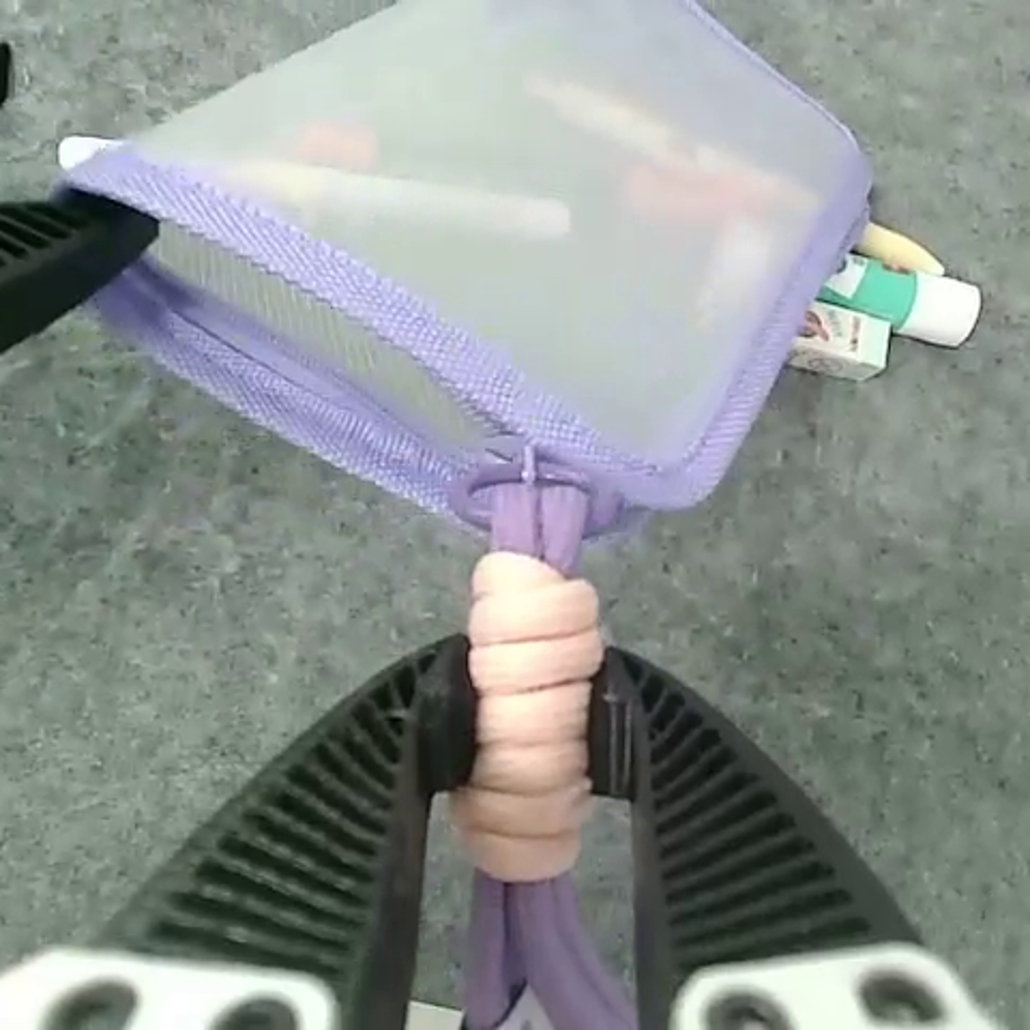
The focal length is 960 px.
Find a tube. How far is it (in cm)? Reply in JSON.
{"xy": [932, 310], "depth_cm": 29.8}
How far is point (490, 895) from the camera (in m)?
0.127
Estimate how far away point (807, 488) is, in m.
0.292
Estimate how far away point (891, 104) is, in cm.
32.7
